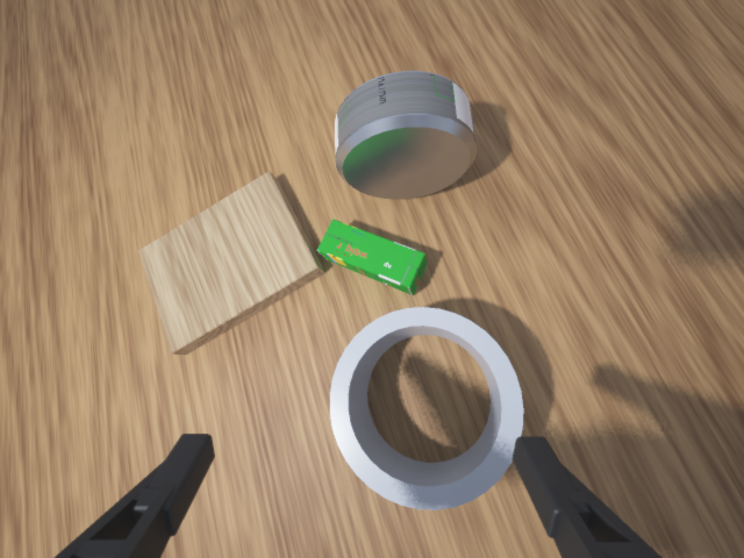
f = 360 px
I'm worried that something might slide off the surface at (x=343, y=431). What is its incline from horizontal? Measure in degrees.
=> approx. 0 deg
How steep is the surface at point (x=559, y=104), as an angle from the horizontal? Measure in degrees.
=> approx. 0 deg
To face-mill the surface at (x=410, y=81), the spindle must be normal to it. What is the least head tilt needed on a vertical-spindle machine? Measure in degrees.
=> approx. 13 deg
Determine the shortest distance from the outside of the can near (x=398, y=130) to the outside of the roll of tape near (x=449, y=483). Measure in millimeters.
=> approx. 87mm
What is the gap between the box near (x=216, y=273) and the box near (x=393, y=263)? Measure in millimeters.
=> approx. 6mm
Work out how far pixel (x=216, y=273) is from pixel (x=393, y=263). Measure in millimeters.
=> approx. 130mm
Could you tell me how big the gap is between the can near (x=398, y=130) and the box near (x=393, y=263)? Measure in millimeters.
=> approx. 24mm
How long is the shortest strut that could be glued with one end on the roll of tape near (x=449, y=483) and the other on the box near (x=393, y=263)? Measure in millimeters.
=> approx. 16mm
